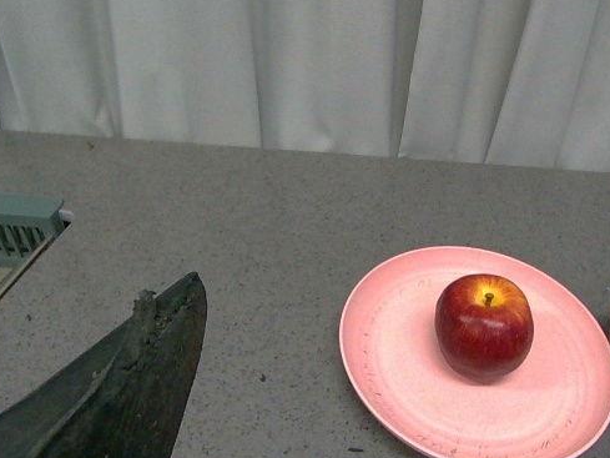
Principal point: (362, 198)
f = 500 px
Relative to the point where the closed fingertips meet, find the position of the apple along the camera axes x right, y down, z forward. Give the answer in meters.
Answer:
(0.080, 0.069, 0.271)
